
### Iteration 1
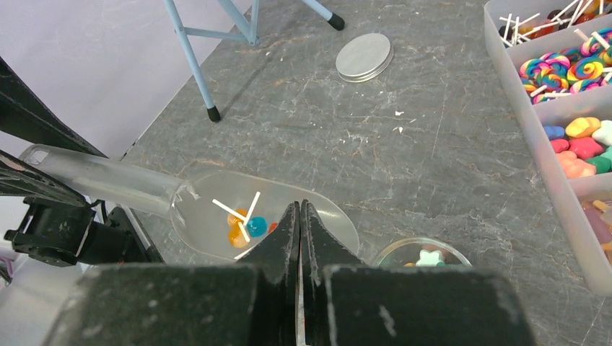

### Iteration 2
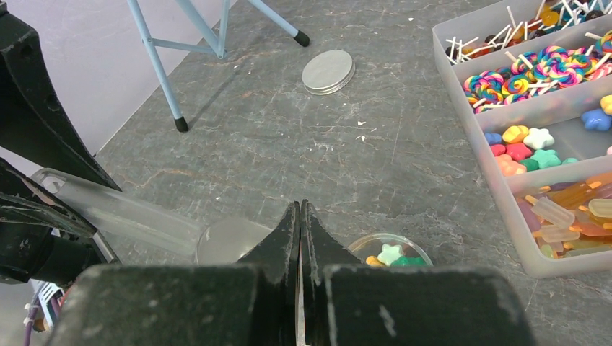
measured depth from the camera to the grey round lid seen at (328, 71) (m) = 0.475
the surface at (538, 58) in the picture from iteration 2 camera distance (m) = 0.318
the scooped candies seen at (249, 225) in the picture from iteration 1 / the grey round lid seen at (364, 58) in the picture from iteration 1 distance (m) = 0.332
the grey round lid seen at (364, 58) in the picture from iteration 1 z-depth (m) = 0.443
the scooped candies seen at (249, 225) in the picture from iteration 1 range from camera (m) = 0.208
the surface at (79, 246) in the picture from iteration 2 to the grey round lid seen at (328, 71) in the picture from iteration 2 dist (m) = 0.470
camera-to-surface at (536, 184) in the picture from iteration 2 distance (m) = 0.257
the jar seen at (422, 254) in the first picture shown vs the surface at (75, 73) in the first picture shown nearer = jar seen at (422, 254) in the first picture shown
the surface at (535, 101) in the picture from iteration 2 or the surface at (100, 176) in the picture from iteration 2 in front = surface at (100, 176) in the picture from iteration 2
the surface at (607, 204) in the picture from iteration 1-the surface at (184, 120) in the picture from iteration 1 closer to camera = surface at (607, 204) in the picture from iteration 1
